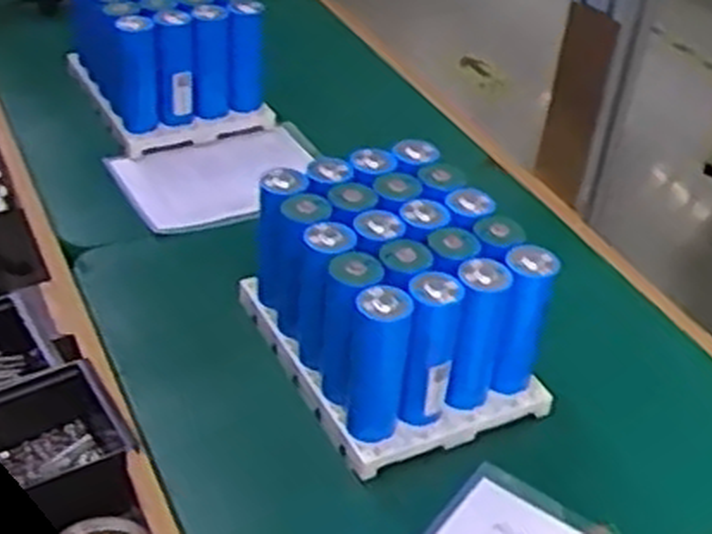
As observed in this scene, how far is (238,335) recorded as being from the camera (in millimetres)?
879

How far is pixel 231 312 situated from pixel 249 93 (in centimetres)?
34.9

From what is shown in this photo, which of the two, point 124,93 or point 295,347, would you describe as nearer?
point 295,347

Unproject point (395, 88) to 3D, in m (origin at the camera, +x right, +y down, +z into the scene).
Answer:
(0.053, -0.237, 1.316)

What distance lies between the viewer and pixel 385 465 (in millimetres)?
754

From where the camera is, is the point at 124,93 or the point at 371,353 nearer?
the point at 371,353

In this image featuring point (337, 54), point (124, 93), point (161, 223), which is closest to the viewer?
point (161, 223)

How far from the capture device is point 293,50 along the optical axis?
1.37m

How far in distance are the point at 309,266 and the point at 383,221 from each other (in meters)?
0.07

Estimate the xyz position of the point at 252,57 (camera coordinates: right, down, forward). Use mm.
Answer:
(-117, -236, 1114)

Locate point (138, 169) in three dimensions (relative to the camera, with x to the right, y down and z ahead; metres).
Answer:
(-0.247, -0.111, 1.117)

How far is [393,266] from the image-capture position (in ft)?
2.41

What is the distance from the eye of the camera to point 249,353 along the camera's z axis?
86.4cm

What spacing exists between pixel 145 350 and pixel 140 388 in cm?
4.3

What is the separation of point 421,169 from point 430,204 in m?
0.06

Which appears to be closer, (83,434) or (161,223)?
(83,434)

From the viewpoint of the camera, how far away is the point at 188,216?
3.338 ft

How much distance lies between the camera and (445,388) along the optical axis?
0.77 m

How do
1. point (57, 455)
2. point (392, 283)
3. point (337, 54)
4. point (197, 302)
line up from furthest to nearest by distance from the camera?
point (337, 54), point (197, 302), point (57, 455), point (392, 283)

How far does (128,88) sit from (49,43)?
0.28 m

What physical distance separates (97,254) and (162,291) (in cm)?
8.7

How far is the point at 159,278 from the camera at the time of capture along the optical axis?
0.95 meters

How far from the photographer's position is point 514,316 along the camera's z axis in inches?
29.97
